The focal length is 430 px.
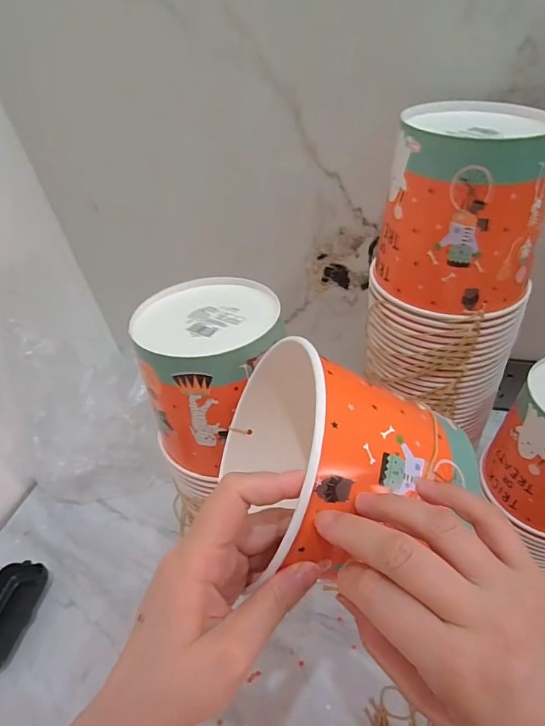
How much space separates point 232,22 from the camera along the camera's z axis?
1.591 feet

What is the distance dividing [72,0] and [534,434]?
606 millimetres

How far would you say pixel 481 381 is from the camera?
0.438 m

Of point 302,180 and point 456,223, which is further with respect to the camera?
point 302,180

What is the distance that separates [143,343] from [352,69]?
0.341 m

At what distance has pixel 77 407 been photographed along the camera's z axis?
58.7 cm

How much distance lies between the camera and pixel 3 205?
597 millimetres

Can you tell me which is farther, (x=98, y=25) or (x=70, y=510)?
(x=70, y=510)

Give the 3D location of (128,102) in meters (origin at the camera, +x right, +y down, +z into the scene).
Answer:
(-0.149, -0.273, 0.566)

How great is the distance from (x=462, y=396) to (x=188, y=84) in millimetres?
443

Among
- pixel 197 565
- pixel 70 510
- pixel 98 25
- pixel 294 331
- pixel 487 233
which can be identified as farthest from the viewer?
pixel 294 331

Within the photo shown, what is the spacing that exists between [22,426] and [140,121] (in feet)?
1.310

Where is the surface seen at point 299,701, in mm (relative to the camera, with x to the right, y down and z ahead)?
(25, 329, 358)

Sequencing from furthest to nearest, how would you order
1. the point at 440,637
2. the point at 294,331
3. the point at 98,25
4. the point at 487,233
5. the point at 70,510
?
the point at 294,331, the point at 70,510, the point at 98,25, the point at 487,233, the point at 440,637

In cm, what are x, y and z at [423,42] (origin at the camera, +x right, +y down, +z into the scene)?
(14.8, -28.9, 44.5)

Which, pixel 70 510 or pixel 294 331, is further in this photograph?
pixel 294 331

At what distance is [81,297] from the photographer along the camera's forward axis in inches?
27.44

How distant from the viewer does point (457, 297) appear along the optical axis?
0.377 metres

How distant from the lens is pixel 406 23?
1.455 feet

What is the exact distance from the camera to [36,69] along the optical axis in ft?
1.854

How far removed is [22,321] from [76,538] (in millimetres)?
286

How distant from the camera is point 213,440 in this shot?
1.289 ft

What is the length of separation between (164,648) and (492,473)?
39.2 cm
